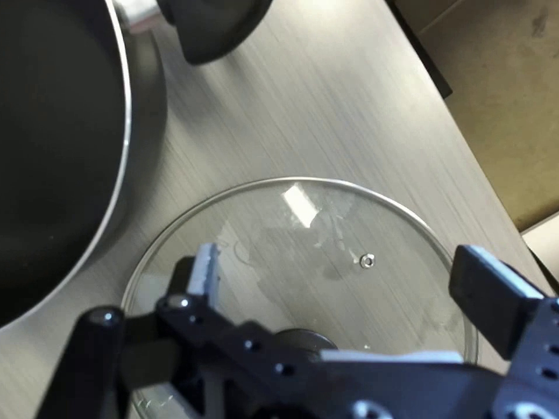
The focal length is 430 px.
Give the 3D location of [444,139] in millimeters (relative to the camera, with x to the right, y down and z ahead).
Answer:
(108, -46, 287)

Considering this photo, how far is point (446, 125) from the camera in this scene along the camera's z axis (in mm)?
286

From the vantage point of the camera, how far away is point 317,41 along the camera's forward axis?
0.277 metres

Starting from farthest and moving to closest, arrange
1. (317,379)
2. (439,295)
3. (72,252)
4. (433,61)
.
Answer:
(433,61) → (439,295) → (72,252) → (317,379)

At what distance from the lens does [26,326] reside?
311mm

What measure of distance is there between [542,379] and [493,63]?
1.318 metres

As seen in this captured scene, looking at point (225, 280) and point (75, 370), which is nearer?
point (75, 370)

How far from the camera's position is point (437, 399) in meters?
0.088

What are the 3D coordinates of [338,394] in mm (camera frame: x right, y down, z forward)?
(10, 33, 76)

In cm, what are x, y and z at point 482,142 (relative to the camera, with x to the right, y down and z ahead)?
(57.7, -19.2, 125.8)

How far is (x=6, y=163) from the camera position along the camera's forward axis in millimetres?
292

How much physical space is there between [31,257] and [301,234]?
0.632ft

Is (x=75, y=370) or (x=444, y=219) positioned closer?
(x=75, y=370)

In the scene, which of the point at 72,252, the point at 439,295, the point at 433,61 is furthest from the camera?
the point at 433,61

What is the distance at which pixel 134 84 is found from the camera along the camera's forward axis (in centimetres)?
18.0

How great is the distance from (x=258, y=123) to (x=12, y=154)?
17.5cm

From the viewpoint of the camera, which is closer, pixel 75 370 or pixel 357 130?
pixel 75 370

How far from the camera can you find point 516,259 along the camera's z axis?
30.1 cm

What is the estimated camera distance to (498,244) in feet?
0.981

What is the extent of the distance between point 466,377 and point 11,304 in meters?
0.241

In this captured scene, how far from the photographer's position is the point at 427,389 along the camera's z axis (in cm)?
9.0

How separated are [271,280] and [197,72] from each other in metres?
0.152

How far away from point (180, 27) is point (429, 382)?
0.509 feet
